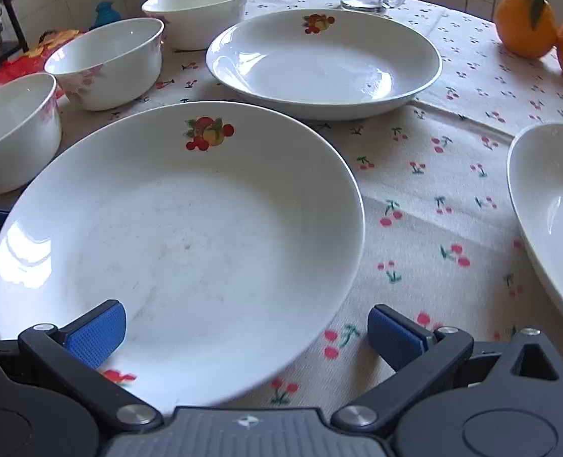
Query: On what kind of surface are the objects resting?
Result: The objects are resting on a light-coloured covering with a pattern of small red and green motifs.
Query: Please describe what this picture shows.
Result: The picture shows several pieces of white crockery, including plates and bowls, laid out with some orange fruit at the upper right, while a gripper with blue-padded fingers is visible at the bottom edge.
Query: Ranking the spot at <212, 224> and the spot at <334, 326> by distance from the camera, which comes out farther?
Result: The spot at <212, 224>.
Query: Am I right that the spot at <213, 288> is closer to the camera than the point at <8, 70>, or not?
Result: Yes.
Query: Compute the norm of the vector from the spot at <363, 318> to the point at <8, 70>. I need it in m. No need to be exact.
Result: Roughly 0.66 m.
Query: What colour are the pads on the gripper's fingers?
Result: The pads on the gripper's fingers are blue.
